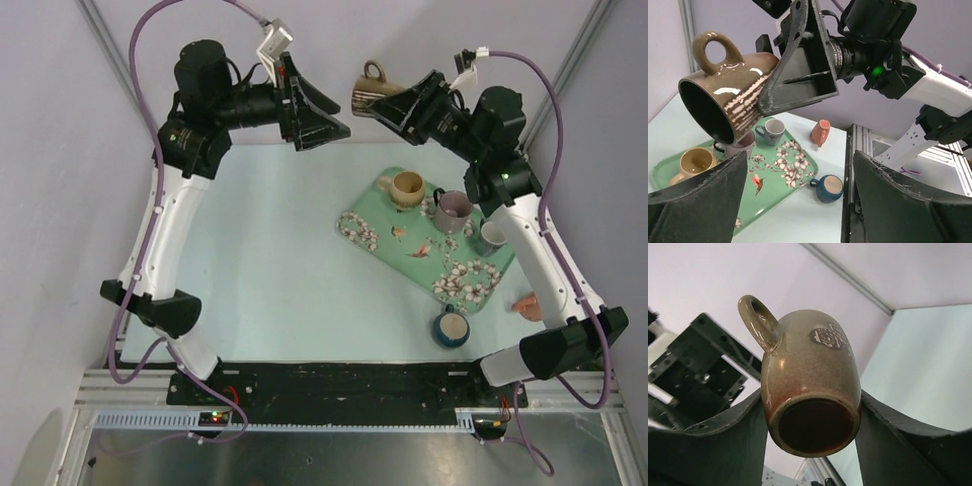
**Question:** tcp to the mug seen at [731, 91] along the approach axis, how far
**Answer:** 4.5 centimetres.

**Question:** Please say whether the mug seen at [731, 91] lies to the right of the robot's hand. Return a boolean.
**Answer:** False

